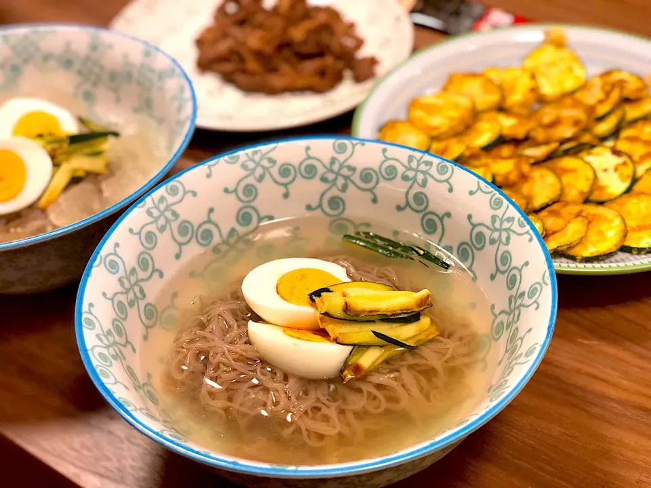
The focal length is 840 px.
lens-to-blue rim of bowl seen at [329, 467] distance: 35.2 centimetres
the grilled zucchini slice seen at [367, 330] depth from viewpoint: 43.3 centimetres
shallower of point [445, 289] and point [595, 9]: point [445, 289]
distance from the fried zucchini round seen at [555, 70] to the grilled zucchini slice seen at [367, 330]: 33.4 centimetres
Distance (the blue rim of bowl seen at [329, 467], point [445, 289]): 16.9 centimetres
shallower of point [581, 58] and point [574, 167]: point [574, 167]
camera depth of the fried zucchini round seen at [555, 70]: 66.2 centimetres
